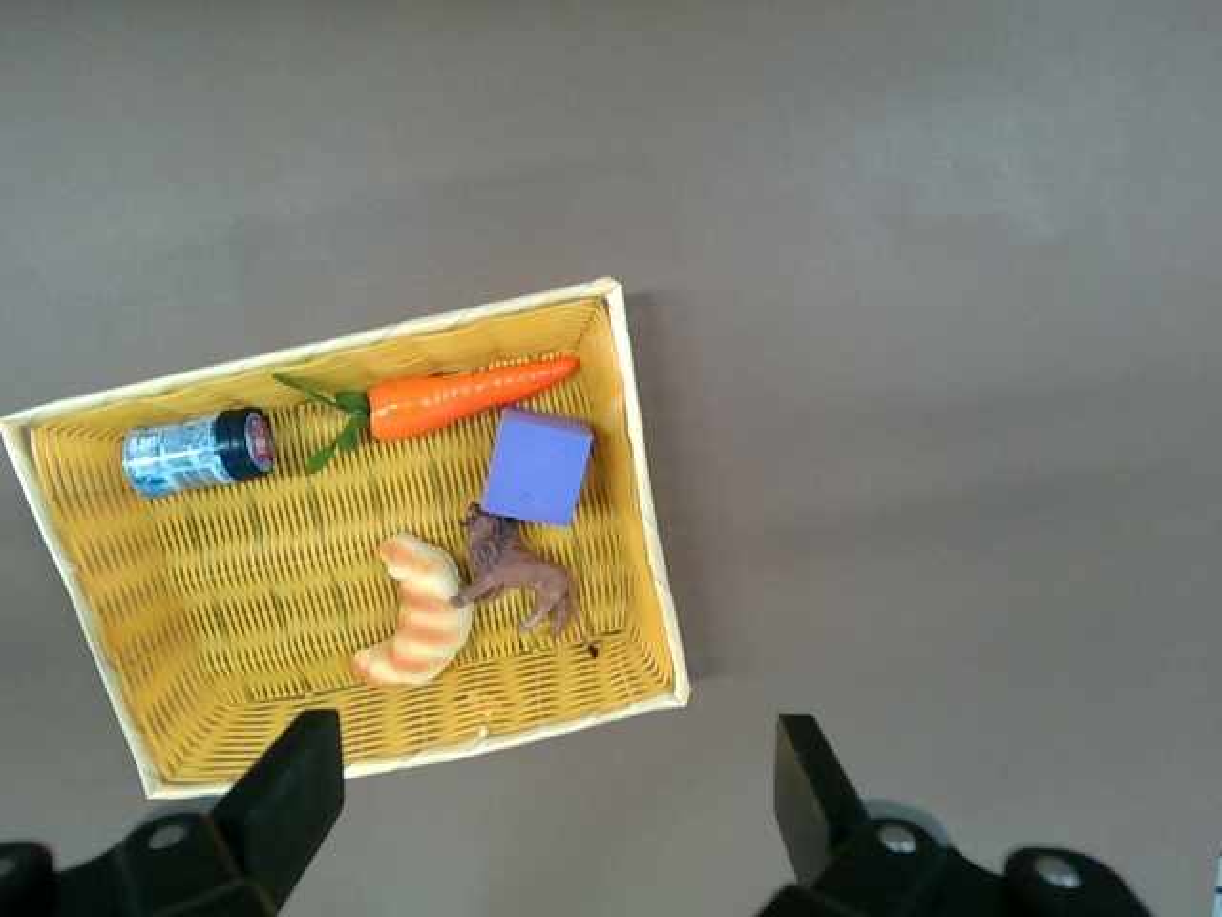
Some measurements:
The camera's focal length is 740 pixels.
(1) Using top-left origin pixel coordinates, which of the striped croissant toy or the purple block near (541, 453) has the maximum vertical coordinate? Return JSON.
Solution: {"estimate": "the striped croissant toy"}
(2) If one arm comes in from the left edge of the photo and another from the right, which arm is farther from the toy carrot, left or right? Return JSON.
Solution: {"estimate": "right"}
(3) Starting a slow downward pan at the top of the picture, which would a viewer see before the other: the striped croissant toy or the purple block near (541, 453)? Return JSON.
Solution: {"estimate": "the purple block"}
